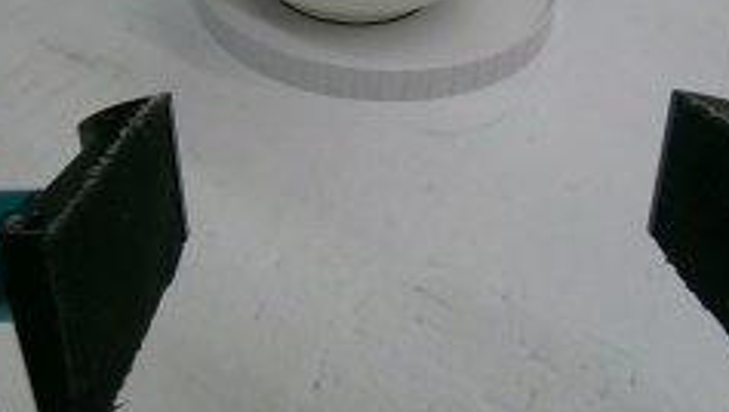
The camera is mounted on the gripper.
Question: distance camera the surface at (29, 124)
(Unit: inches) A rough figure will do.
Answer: The depth is 9in.

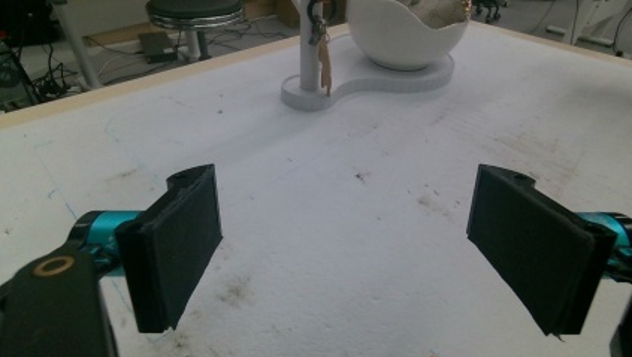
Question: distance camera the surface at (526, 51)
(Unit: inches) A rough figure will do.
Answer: The depth is 20in.

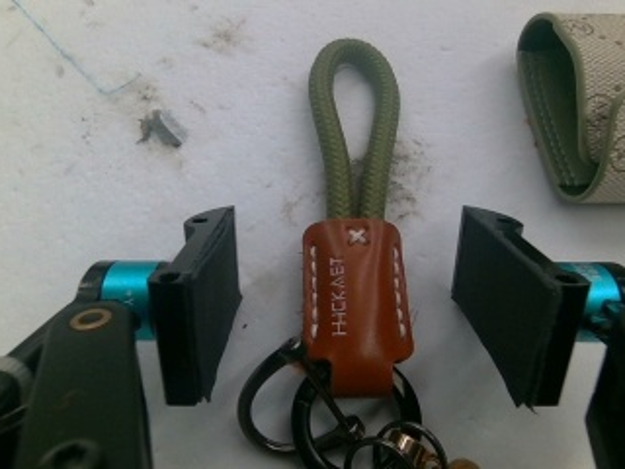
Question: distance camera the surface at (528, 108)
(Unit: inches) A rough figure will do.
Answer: The depth is 5in.

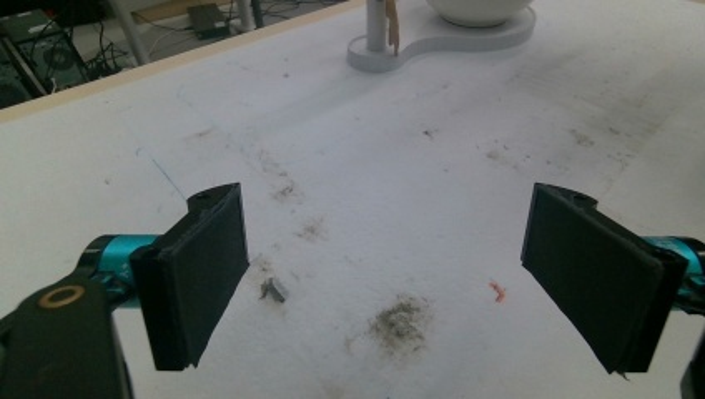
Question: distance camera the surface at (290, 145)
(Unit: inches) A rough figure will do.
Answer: The depth is 11in.

